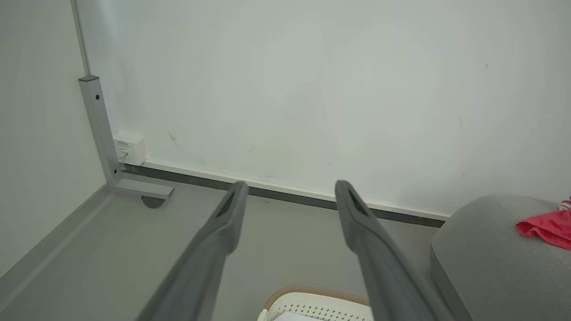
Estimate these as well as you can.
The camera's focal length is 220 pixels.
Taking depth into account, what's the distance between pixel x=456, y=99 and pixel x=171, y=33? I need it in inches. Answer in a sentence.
Going straight from pixel x=456, y=99 to pixel x=171, y=33 covers 32.7 in.
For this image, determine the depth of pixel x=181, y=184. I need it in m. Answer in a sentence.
The camera is separated from pixel x=181, y=184 by 0.817 m.
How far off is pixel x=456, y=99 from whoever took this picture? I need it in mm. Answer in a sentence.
Looking through the camera, pixel x=456, y=99 is about 629 mm away.
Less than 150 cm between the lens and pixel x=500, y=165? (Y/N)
Y
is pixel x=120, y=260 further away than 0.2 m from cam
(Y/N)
Y
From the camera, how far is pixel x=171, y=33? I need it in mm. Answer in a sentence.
Pixel x=171, y=33 is at a depth of 569 mm.
